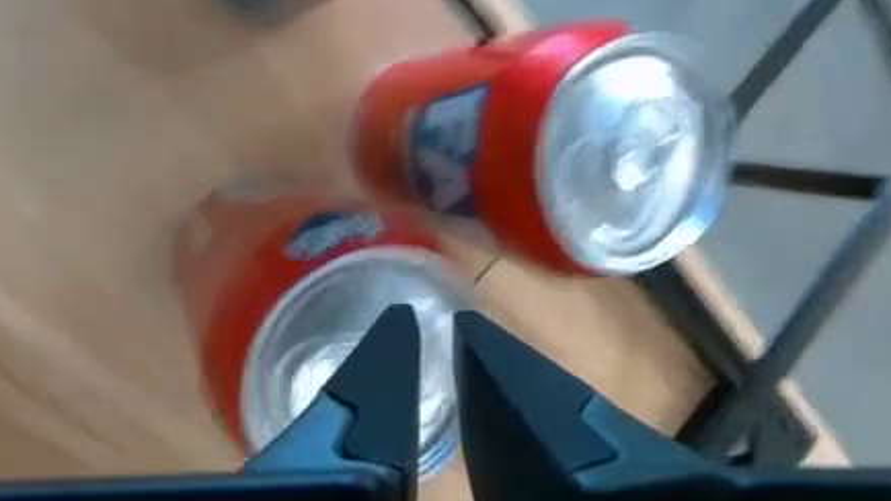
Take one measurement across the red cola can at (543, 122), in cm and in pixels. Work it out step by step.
Physical size ≈ 5.8 cm
Edges: (537, 262), (548, 28)
Size in the image = √((548 − 537)² + (262 − 28)²) = 234 px
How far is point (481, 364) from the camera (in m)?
0.082
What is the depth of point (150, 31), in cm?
22.8
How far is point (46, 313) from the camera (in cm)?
22.7
